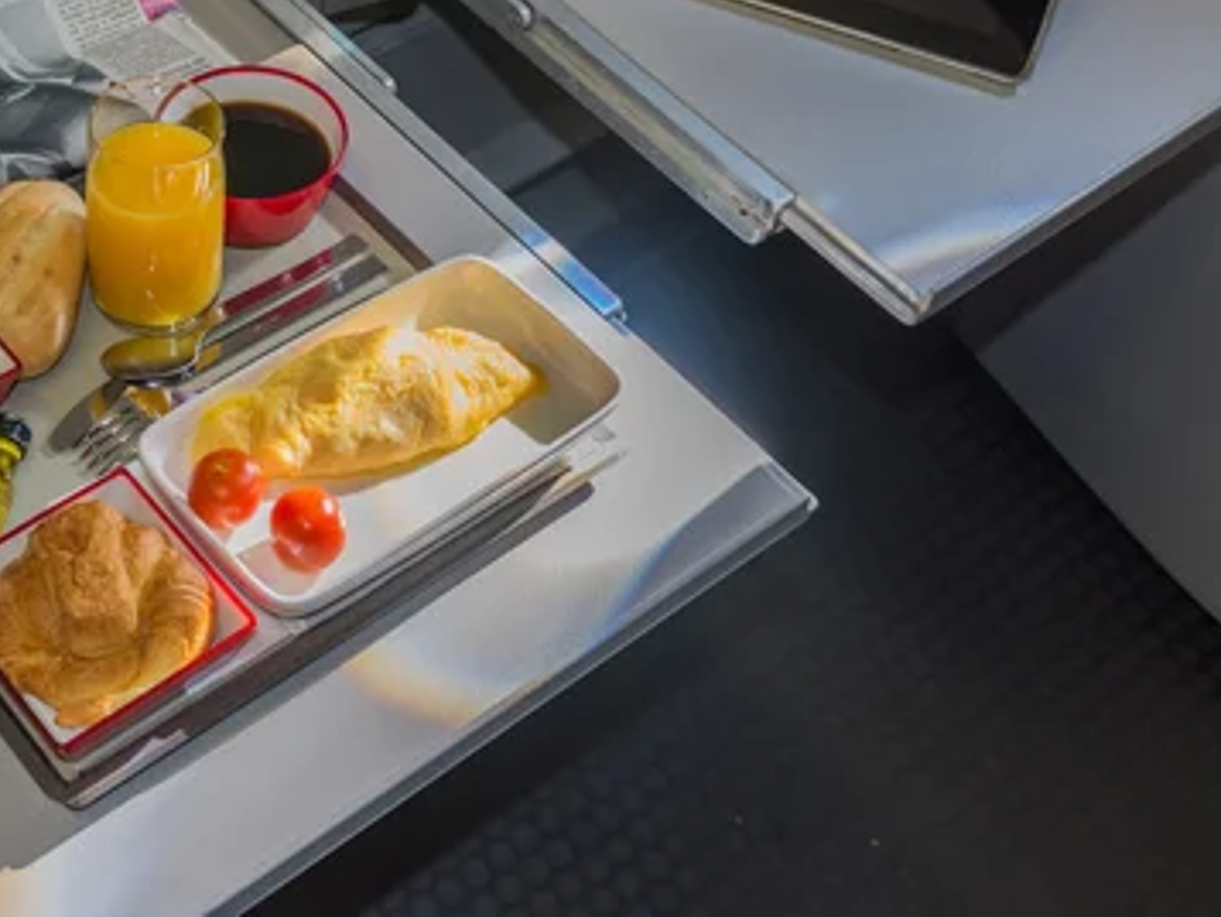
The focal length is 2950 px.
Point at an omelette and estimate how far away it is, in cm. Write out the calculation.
Location: (371, 402)
Opposite edges: (193, 439), (535, 371)
Span in pixels = sqrt((535 - 193)^2 + (439 - 371)^2) = 349 px
Physical span ≈ 14.4 cm
Distance from the camera = focal length * physical span / span in pixels = 2950 * 14.4 / 349 = 121.7 cm
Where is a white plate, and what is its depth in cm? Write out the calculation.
Location: (422, 487)
Opposite edges: (206, 549), (576, 337)
Span in pixels = sqrt((576 - 206)^2 + (549 - 337)^2) = 426 px
Physical span ≈ 17.7 cm
Distance from the camera = focal length * physical span / span in pixels = 2950 * 17.7 / 426 = 122.6 cm
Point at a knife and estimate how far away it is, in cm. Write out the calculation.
Location: (247, 330)
Opposite edges: (49, 439), (367, 254)
Span in pixels = sqrt((367 - 49)^2 + (439 - 254)^2) = 368 px
Physical span ≈ 16.2 cm
Distance from the camera = focal length * physical span / span in pixels = 2950 * 16.2 / 368 = 129.9 cm
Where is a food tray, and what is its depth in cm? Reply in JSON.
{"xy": [53, 477], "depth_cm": 122.9}
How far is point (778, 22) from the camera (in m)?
1.41
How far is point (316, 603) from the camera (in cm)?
116.7
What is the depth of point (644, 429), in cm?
125.4
